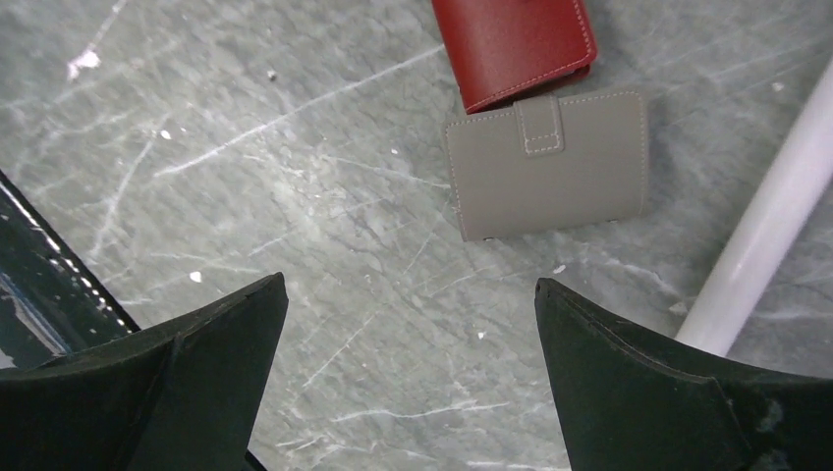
lateral delta fingertips to the card holder at (x=547, y=156)
Right by 7.1 centimeters
Tell me how far the end effector's fingertips are from the red wallet.
15.1 centimeters
What's the camera's distance to the card holder at (x=547, y=156)?
22.5 centimeters
